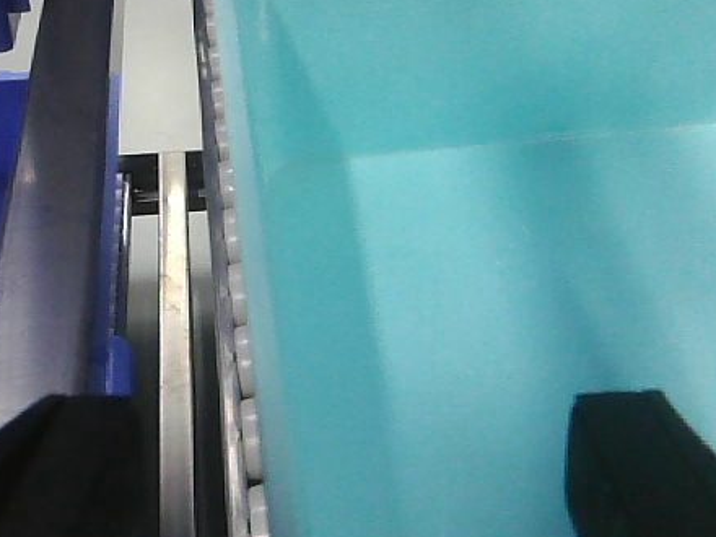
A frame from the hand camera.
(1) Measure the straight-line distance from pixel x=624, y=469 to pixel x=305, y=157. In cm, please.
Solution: I get 17.9 centimetres.
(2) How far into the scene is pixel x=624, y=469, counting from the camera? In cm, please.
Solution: 9.6 centimetres from the camera.
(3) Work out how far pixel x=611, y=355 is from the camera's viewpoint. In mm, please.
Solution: Roughly 226 millimetres.
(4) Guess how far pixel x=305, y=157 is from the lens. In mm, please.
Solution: Maybe 258 millimetres.
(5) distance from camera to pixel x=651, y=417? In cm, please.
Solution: About 10.4 centimetres from the camera.
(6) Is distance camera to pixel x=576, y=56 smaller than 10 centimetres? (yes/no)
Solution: no
